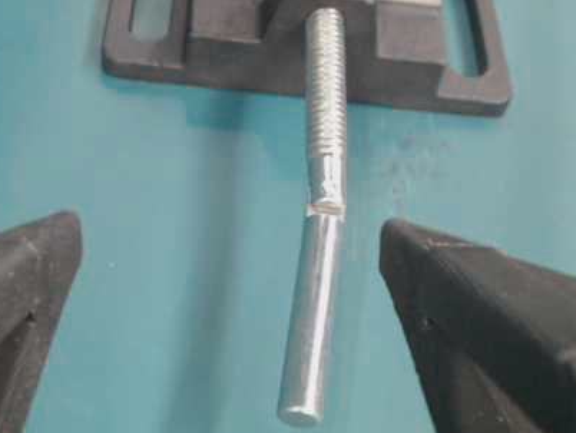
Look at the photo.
Let me check the distance from point (433, 321) to point (181, 380). Measure in centimetres. Round it.
Estimated: 16 cm.
Is point (356, 376) more in the foreground than point (39, 68)? Write 1 for yes and 0 for no.
1
Check: point (181, 380) nearer than 61 cm to camera? Write 1 for yes and 0 for no.
1
Measured from the camera, is point (436, 324) farther than point (151, 81)? Write 1 for yes and 0 for no.
0
How much distance separates the camera from point (453, 151)? Measure in centimetres. Round it.
36 cm or so.
How far off is point (433, 321) from whoever took this picture? Measure in centimetres. Round it.
14 cm, roughly.
